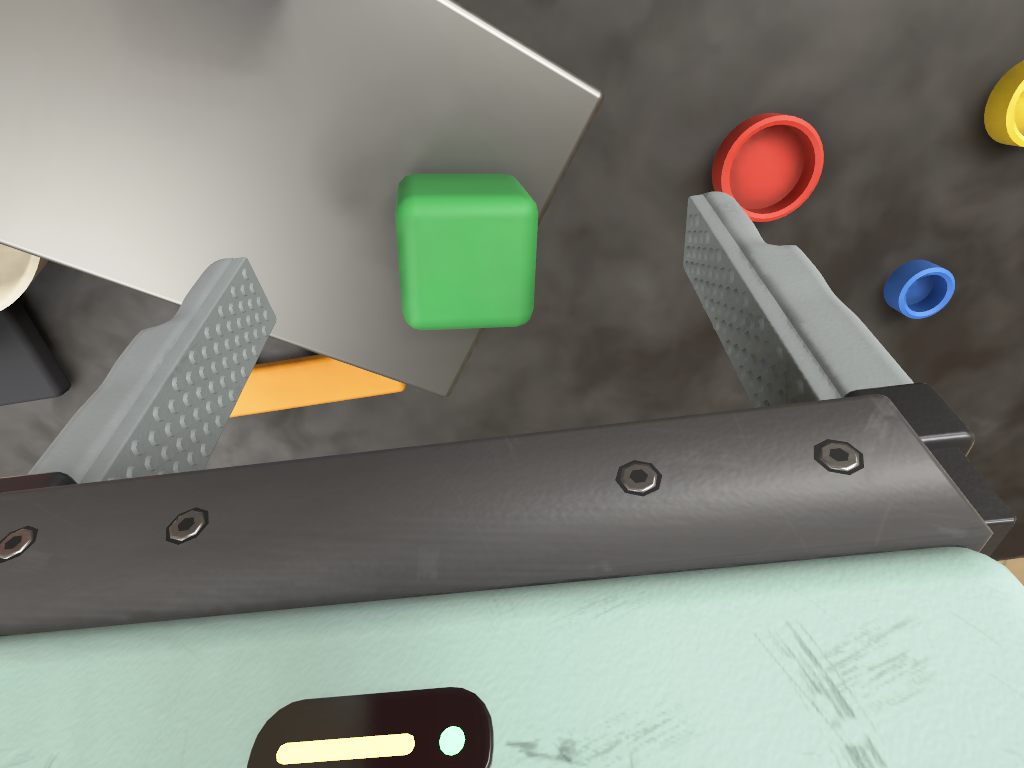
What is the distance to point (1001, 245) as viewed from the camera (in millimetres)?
319

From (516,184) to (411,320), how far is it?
2.12 inches

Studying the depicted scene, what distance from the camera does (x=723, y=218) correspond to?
126 millimetres

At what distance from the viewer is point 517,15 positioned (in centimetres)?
26.0

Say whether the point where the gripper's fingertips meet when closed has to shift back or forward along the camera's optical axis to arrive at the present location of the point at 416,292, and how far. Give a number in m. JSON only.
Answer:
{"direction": "forward", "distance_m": 0.022}

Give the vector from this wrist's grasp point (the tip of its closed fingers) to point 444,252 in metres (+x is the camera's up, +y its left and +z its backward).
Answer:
(0.006, 0.008, -0.017)

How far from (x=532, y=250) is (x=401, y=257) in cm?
3.9

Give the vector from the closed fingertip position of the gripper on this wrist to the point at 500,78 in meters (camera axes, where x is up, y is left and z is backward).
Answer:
(0.066, -0.008, -0.034)

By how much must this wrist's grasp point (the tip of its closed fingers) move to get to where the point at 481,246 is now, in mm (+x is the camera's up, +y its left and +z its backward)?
(8, -2, -18)

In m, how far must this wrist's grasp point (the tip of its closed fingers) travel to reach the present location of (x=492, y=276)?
0.02

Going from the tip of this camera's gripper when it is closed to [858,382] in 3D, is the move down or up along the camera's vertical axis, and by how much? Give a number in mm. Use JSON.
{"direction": "down", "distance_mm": 32}

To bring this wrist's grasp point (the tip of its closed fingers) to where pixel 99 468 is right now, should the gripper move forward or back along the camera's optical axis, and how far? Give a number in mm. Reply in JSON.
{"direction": "back", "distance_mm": 56}

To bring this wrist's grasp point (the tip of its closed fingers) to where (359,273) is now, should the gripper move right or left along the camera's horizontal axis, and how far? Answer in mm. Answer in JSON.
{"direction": "left", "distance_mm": 44}

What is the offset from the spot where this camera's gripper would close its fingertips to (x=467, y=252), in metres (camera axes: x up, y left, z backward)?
(0.006, 0.002, -0.018)

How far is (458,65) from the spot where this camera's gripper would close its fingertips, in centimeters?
7.5

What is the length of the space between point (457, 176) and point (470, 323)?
4.9 centimetres

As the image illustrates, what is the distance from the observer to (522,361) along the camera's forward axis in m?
0.35

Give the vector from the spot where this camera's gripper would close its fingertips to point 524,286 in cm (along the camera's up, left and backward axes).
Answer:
(-0.2, -1.5, -2.7)

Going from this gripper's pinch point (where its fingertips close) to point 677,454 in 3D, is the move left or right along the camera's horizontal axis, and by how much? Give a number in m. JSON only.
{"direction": "right", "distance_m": 0.029}

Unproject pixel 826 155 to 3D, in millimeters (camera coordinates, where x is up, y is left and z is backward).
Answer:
(117, -161, -293)
